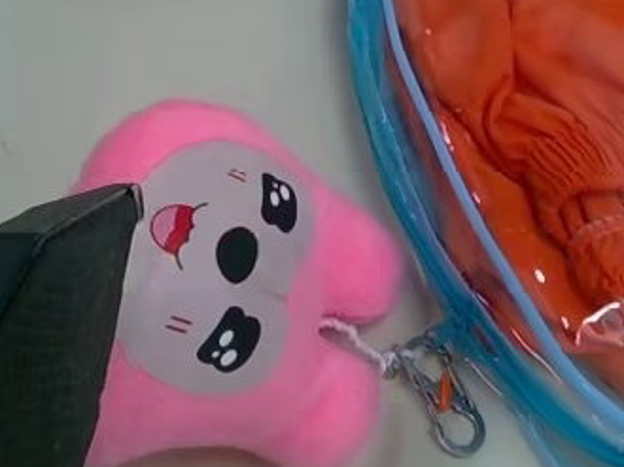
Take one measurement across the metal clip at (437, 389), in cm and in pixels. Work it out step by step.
Actual span ≈ 3.5 cm
Opposite edges: (406, 345), (478, 447)
Span in the image = √((478 - 406)² + (447 - 345)²) = 125 px
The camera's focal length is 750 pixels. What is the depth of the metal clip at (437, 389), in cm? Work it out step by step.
Depth = focal length · actual span / span in the image = 750 · 3.5 / 125 = 21.0 cm
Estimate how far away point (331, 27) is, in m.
0.32
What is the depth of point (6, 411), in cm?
6.3
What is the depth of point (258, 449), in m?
0.19
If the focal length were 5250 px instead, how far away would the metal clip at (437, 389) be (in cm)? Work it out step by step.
Depth = focal length · actual span / span in the image = 5250 · 3.5 / 125 = 147.0 cm
